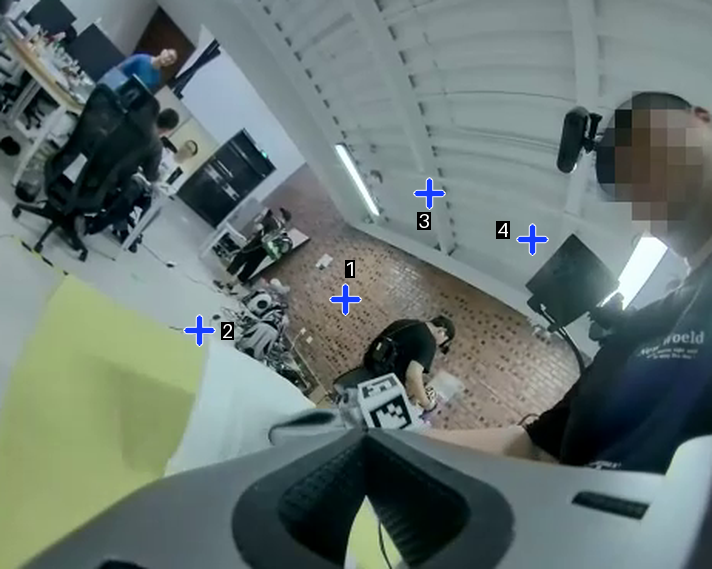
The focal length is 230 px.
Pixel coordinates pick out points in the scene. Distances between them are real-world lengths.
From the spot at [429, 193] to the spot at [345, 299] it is 2.0 m.
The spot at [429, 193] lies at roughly 2.7 m from the camera.
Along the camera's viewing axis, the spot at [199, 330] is 1.9 m out.
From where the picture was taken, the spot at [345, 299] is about 3.8 m away.
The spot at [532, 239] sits 2.1 m from the camera.
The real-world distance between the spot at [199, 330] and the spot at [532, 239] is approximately 3.5 m.
